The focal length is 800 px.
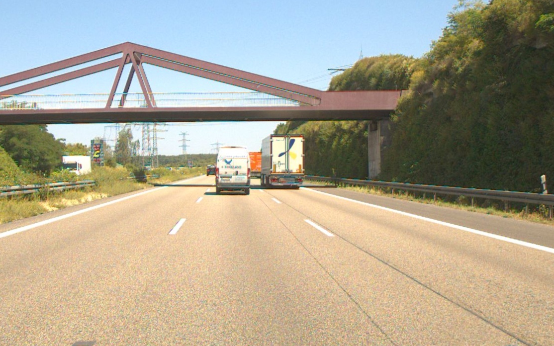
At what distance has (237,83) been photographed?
241 ft

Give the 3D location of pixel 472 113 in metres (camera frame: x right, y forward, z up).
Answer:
(10.25, 42.73, 3.01)

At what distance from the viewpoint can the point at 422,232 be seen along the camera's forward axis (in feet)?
64.4

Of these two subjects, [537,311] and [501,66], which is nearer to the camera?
[537,311]

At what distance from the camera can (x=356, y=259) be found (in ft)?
45.6

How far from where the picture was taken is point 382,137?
68097 mm

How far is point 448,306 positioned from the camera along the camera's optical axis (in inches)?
362

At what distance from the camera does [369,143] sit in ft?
241

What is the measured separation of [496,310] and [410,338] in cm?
193

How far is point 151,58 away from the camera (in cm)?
7281

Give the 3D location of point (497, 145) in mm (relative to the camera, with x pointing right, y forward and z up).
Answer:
(10174, 37730, 1205)

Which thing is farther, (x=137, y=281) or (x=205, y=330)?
(x=137, y=281)

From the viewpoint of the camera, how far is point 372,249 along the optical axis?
1552 centimetres

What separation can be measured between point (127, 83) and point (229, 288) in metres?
64.4

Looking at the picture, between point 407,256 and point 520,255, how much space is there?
2.09m

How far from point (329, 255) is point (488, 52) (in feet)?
97.1

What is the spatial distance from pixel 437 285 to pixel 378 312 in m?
2.32

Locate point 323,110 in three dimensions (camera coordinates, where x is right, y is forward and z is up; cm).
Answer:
(389, 6752, 497)

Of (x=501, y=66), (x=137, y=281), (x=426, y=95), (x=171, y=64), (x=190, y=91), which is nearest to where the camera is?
(x=137, y=281)

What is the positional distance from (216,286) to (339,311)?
7.27ft

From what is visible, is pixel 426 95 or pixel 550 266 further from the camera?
pixel 426 95

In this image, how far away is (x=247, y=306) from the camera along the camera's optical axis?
9.10 meters

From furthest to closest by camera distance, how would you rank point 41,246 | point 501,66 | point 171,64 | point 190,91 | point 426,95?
point 171,64 → point 190,91 → point 426,95 → point 501,66 → point 41,246
